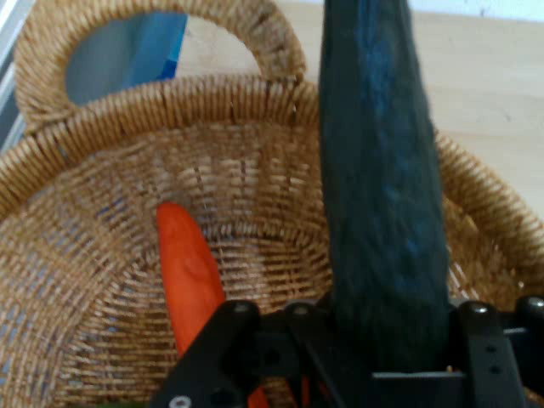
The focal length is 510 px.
(1) How far from the cucumber seen at [387, 195] is the basket wall seen at [111, 127]?
[a] 2.7 in
[b] 10.3 in
[c] 20.3 in
[d] 5.2 in
Solution: [d] 5.2 in
(2) What's the distance to the spot at pixel [286, 260] from the camera position?
[a] 9.9 in
[b] 14.8 in
[c] 6.6 in
Solution: [a] 9.9 in
(3) Of the cucumber seen at [387, 195] and the basket wall seen at [111, 127], which one is farther from the camera?
[a] the basket wall
[b] the cucumber
Solution: [a] the basket wall
(4) How far away from the viewer does the spot at pixel [303, 126] sit?
[a] 64.8 in
[b] 33.2 in
[c] 17.0 in
[d] 8.7 in
Solution: [d] 8.7 in
